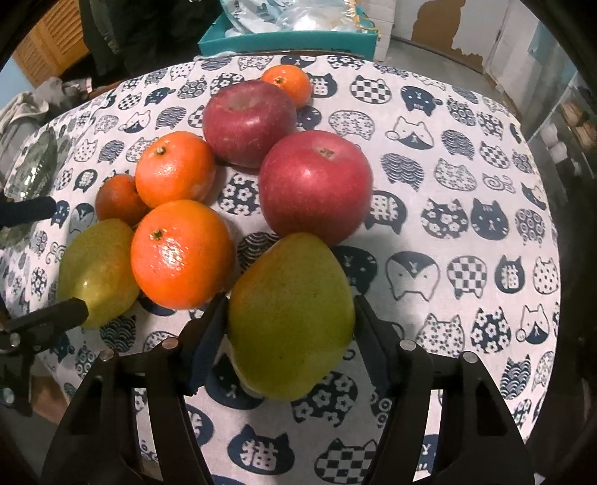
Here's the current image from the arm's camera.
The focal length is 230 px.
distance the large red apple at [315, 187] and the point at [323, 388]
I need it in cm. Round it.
About 12 centimeters
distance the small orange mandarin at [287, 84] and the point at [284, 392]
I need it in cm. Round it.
About 21 centimeters
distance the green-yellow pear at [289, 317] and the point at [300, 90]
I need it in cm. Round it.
About 17 centimeters
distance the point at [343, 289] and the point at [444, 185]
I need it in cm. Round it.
About 14 centimeters
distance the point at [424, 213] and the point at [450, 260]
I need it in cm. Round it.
About 4 centimeters
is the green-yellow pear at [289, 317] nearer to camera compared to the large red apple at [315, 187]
Yep
